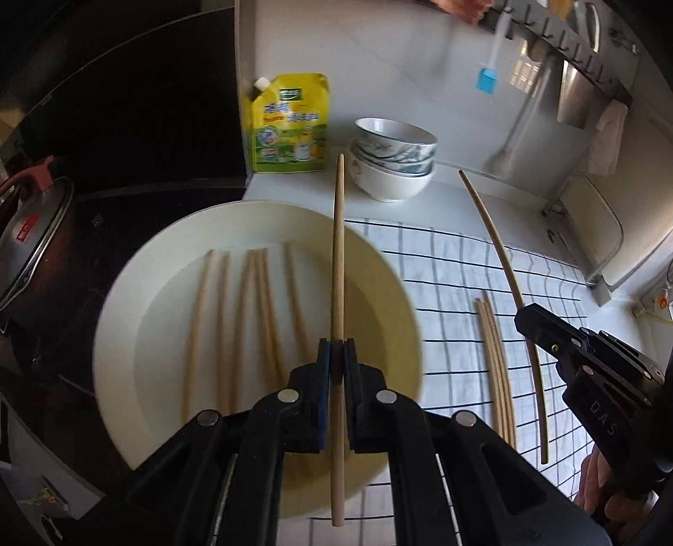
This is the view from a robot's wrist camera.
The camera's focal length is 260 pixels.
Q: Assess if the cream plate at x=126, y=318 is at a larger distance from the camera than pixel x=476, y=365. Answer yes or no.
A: no
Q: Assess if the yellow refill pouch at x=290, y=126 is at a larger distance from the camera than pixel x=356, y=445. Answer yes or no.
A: yes
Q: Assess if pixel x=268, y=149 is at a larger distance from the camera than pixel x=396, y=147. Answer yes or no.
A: yes
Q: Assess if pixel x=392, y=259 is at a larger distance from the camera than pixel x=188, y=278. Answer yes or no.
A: yes
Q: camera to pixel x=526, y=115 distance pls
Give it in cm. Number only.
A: 29.9
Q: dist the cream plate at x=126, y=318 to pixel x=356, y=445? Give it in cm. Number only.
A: 25.4
